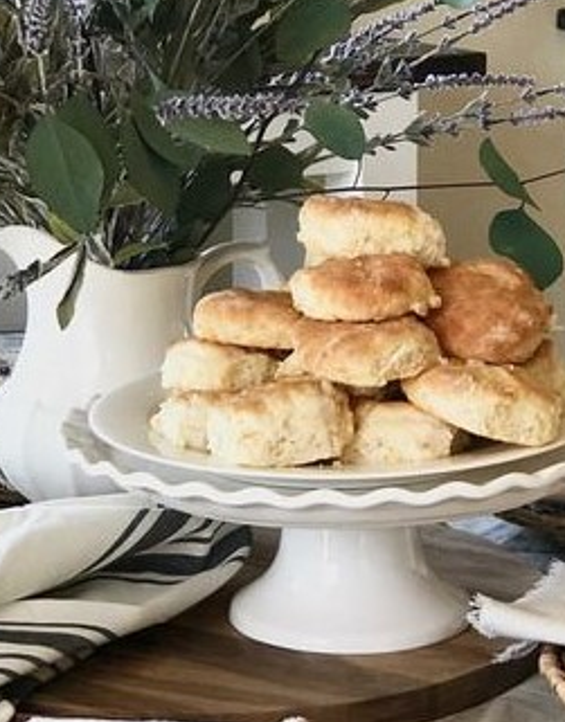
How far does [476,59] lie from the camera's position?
10.8 ft

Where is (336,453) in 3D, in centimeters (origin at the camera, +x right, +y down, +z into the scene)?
(3, 5, 121)

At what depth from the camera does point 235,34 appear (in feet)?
4.59

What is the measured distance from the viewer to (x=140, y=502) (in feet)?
4.49

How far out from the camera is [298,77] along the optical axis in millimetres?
1406

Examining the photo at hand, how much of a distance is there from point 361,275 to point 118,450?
0.16 m

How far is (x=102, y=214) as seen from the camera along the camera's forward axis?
138 centimetres

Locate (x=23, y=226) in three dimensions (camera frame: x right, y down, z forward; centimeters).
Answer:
(-16, -8, 142)

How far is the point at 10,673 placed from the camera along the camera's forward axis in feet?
3.95

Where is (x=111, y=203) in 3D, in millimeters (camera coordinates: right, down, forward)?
(-99, -91, 1349)

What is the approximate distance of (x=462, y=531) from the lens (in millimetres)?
1499

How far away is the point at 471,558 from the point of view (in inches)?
56.2

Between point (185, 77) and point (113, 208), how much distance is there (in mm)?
90

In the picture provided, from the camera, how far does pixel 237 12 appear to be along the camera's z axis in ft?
4.49

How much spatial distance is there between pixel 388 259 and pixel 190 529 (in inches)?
8.5

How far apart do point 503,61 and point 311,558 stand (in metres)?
2.39

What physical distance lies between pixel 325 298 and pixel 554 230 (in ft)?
8.13

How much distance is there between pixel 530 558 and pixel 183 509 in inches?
11.5
